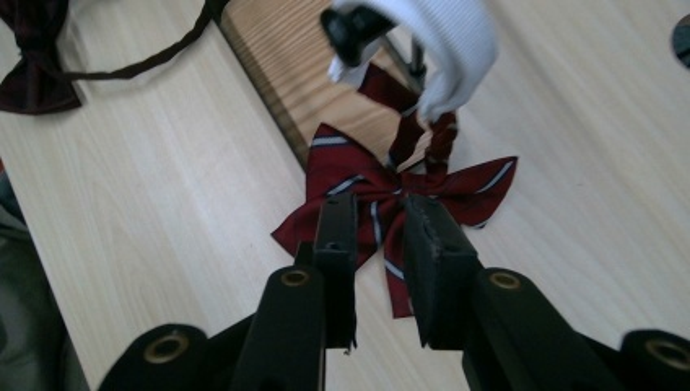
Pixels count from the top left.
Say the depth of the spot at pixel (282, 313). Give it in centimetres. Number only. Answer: 6.1
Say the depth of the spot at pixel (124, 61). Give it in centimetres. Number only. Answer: 29.9
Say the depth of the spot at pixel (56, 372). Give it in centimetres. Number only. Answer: 33.8
